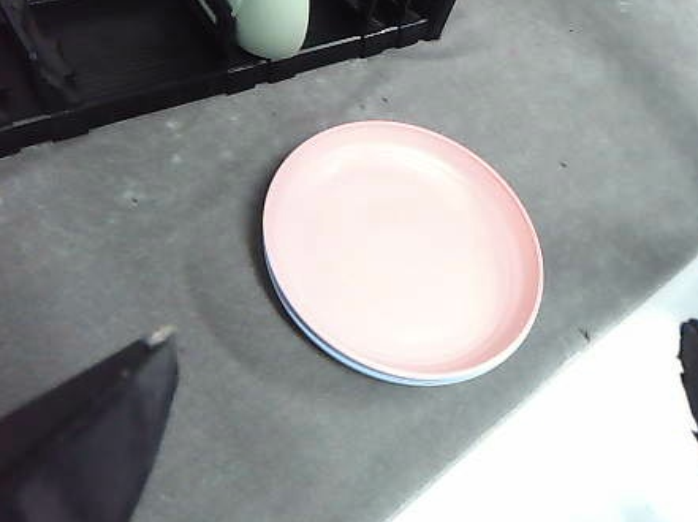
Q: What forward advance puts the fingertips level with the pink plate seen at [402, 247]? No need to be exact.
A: 36 cm.
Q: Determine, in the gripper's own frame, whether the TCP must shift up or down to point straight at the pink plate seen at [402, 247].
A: Down.
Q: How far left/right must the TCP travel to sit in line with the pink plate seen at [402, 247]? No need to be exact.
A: 2 cm left.
